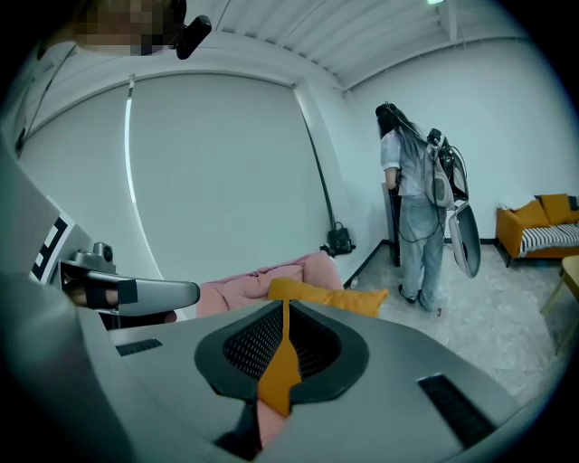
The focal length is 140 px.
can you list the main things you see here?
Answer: a grey gripper, a pink sofa, yellow cushions, an orange sofa with a striped cloth, a person wearing gear, a black bag, part of a table, pale walls and floor
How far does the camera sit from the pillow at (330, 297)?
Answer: about 34.4 cm
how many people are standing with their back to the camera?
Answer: just one
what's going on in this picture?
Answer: a wide fisheye view past a grey gripper shows a white-walled room with sofas, where a person with long dark hair stands facing away wearing some gear on their back.
